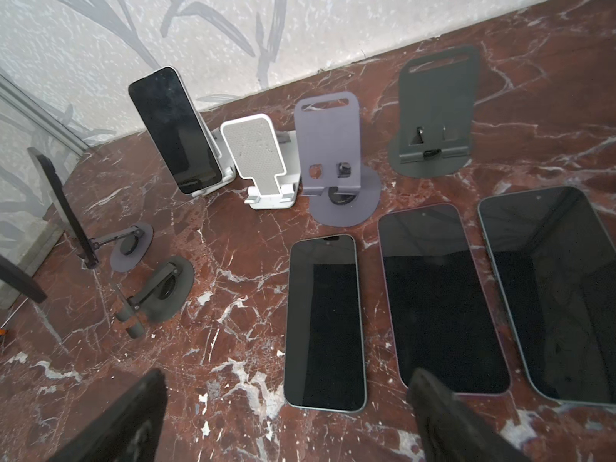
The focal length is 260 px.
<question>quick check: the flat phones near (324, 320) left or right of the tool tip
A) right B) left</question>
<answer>A)</answer>
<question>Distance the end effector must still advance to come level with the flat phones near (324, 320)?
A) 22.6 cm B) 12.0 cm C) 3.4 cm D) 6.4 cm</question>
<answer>B)</answer>
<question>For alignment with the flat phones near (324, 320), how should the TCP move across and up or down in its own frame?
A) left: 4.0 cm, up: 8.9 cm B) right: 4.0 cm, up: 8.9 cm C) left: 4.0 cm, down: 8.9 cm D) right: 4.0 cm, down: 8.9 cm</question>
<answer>D)</answer>
